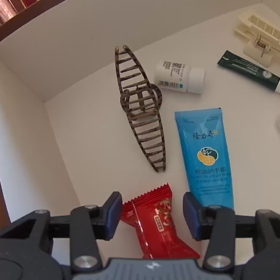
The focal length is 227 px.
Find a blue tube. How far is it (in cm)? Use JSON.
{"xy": [204, 152], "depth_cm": 19.6}
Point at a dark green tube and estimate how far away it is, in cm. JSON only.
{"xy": [252, 74], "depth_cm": 21.6}
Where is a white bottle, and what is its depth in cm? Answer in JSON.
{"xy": [178, 76], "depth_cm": 20.8}
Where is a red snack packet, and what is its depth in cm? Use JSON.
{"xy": [157, 223], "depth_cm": 16.5}
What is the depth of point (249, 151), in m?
0.199
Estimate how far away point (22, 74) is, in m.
0.195
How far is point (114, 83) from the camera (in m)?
0.243
